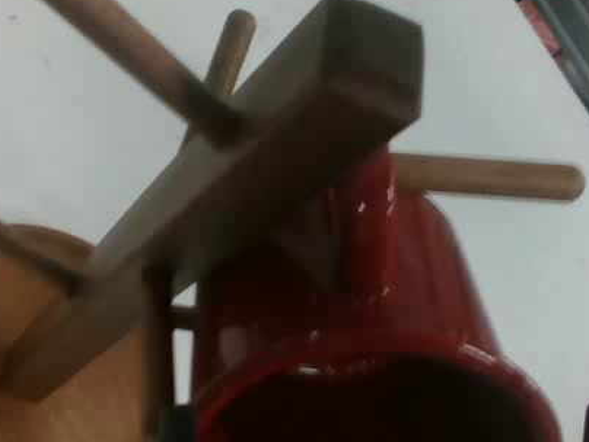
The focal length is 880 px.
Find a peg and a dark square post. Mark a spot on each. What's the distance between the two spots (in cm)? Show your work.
Peg: at (492, 180), depth ~ 20.8 cm
Dark square post: at (228, 185), depth ~ 20.9 cm
Offset across the image ~ 6.2 cm
Depth offset = 20.9 - 20.8 = 0.1 cm
Total distance = sqrt(offset across the image**2 + depth offset**2) = sqrt(6.2**2 + 0.1**2) = 6.2 cm
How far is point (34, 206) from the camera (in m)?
0.474
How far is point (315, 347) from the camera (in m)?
0.200
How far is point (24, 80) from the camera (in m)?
0.495
